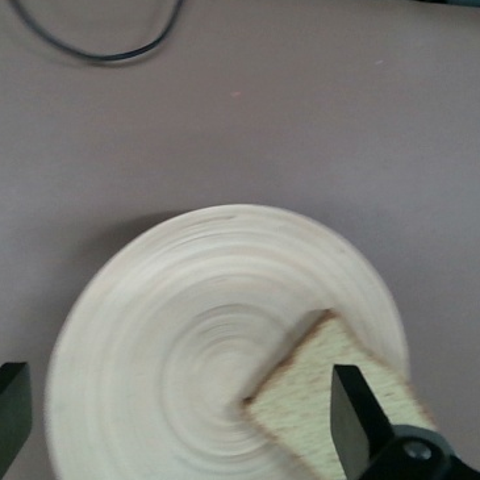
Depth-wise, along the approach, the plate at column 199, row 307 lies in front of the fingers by 259 millimetres.
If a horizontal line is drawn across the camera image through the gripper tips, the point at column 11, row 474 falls below it.
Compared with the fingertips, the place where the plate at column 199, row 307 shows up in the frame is higher.
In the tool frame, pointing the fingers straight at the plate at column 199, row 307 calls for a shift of 2 millimetres left and 49 millimetres down.
